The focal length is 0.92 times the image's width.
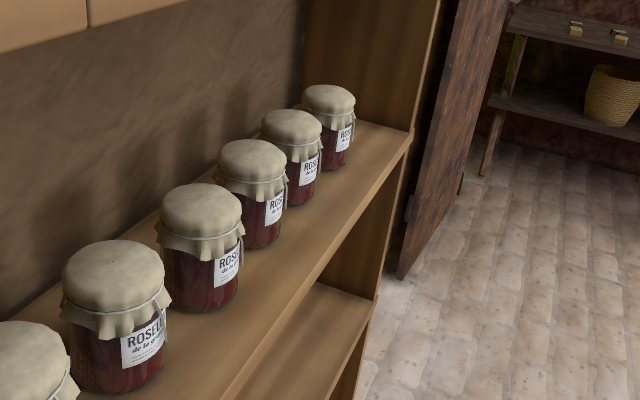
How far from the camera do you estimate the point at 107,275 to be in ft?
1.27

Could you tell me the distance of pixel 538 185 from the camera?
10.442ft

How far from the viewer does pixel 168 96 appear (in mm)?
612

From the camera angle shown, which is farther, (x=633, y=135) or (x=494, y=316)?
(x=633, y=135)

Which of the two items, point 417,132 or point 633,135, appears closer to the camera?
point 417,132

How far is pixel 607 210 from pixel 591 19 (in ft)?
3.33

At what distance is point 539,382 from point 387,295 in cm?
59.5

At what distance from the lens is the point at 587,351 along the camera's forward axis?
6.867 ft

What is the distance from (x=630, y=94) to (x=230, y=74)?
2.69 metres

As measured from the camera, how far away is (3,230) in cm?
45.4

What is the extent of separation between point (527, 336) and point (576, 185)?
55.49 inches

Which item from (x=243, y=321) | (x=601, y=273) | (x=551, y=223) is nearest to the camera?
(x=243, y=321)

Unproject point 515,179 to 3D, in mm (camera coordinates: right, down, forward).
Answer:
(1058, -111, 3212)

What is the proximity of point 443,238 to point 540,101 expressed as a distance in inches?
43.32

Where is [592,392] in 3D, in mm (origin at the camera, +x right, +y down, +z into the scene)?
(884, 624, 1926)

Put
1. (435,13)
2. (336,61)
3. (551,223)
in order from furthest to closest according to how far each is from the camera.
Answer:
1. (551,223)
2. (336,61)
3. (435,13)

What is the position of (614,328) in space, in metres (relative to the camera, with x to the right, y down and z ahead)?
(1.100, 0.480, 2.218)

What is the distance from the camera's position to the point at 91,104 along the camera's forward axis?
1.652ft

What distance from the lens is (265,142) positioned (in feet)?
1.93

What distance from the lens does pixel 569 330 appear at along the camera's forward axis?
217.6cm

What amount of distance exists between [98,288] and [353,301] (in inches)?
28.21

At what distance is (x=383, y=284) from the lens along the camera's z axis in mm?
2283

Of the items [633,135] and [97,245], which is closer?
[97,245]
